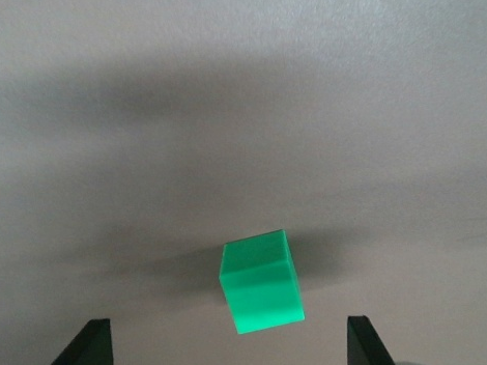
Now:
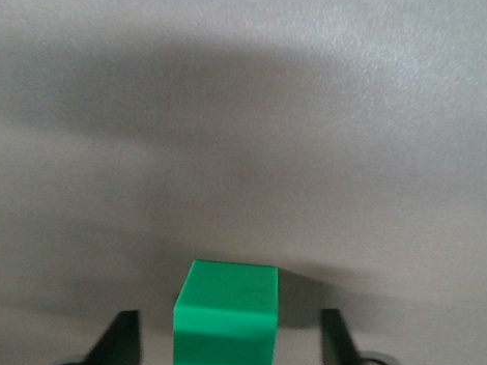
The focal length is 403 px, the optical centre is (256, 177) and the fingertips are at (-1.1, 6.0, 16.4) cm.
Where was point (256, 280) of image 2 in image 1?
[271, 242]
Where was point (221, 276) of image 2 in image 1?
[246, 247]
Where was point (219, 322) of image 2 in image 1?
[252, 276]
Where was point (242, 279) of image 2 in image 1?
[261, 245]
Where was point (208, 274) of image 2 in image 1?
[237, 249]
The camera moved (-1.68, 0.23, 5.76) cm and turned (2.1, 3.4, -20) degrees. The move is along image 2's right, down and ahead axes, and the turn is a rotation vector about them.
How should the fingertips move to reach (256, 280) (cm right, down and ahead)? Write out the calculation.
Match in image 1: (271, 242)
Lens distortion: small
Corrected for the turn = (271, 242) rotated by (-2.1, -3.4, 20) degrees = (222, 254)
Shift in x = 222 - 256 = -34 px
Pixels from centre = 222 - 256 = -34 px
Depth = (focal length × move right - pixels from centre × move ahead) / shift = (403 × (-1.68) - (-34) × 5.76) / (-34) = (-677.04 - (-195.84)) / (-34) = -481.2 / (-34) = 14.2 cm
Right of the camera = (x - centre x) × depth / focal length = (256 - 256) × 14.2 / 403 = 0.0 cm
Down from the camera = (y - centre y) × depth / focal length = (280 - 177) × 14.2 / 403 = 3.6 cm
From the fingertips = (right, down, depth) - fingertips = (0.0, 3.6, 14.2) - (-1.1, 6.0, 16.4) = (1.1, -2.4, -2.2) cm
Is that point where the fingertips would close? no
